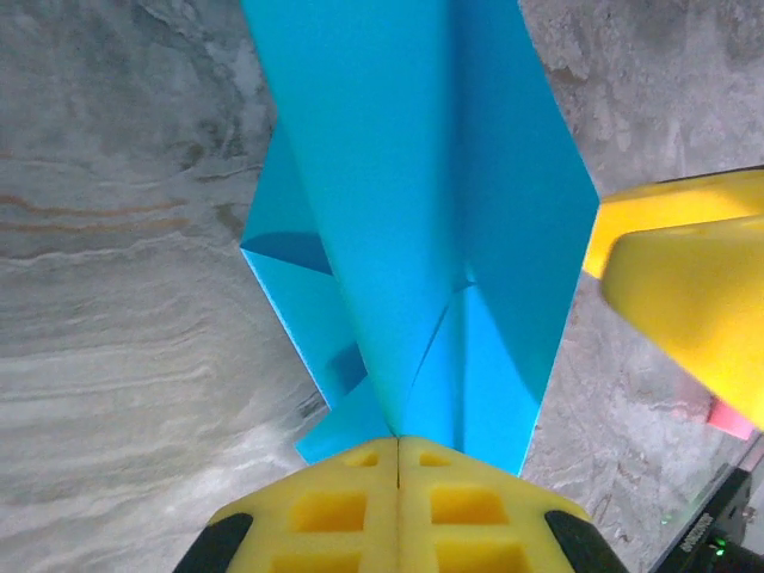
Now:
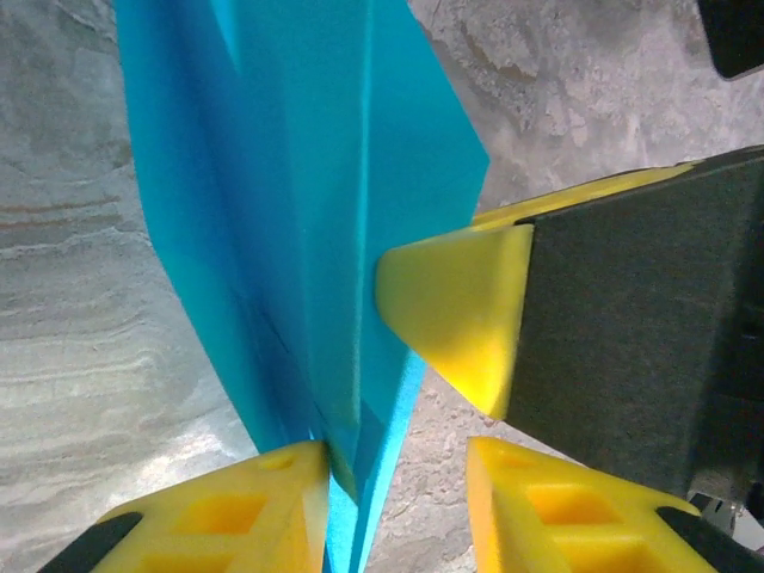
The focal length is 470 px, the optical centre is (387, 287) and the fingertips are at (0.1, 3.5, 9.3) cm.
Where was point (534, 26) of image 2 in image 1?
[587, 27]
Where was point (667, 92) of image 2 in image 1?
[707, 96]
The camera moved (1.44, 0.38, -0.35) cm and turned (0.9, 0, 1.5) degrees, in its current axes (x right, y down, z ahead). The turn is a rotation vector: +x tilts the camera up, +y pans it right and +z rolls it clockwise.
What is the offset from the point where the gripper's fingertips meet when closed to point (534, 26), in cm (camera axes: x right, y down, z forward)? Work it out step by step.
In image 1: (587, 27)
Lens distortion: small
Without the rotation = (587, 27) rotated by (-0.9, 0, -1.5) degrees = (579, 31)
Disparity in x = 579 - 534 = 45 px
Pixels from centre = 579 - 387 = 192 px
Depth = (focal length * move right - pixels from centre * move ahead) / disparity = (470 * 1.44 - 192 * (-0.35)) / 45 = (676.8 - (-67.2)) / 45 = 744 / 45 = 16.5 cm
Right of the camera = (x - centre x) * depth / focal length = (534 - 387) * 16.5 / 470 = 5.2 cm
Down from the camera = (y - centre y) * depth / focal length = (26 - 287) * 16.5 / 470 = -9.2 cm
From the fingertips = (right, down, depth) - fingertips = (5.2, -9.2, 16.5) - (0.1, 3.5, 9.3) = (5.1, -12.7, 7.2) cm
If I closed now, would that point be between the fingertips? no
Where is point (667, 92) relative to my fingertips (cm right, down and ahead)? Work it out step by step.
In image 1: (707, 96)
Lens distortion: small
Without the rotation = (707, 96) rotated by (-0.9, 0, -1.5) degrees = (700, 96)
Disparity in x = 700 - 667 = 33 px
Pixels from centre = 700 - 387 = 313 px
Depth = (focal length * move right - pixels from centre * move ahead) / disparity = (470 * 1.44 - 313 * (-0.35)) / 33 = (676.8 - (-109.55)) / 33 = 786.35 / 33 = 23.8 cm
Right of the camera ≈ 14.4 cm
Down from the camera ≈ -10.0 cm
From the fingertips = (right, down, depth) - fingertips = (14.4, -10.0, 23.8) - (0.1, 3.5, 9.3) = (14.3, -13.5, 14.5) cm
If I closed now, would that point be between the fingertips? no
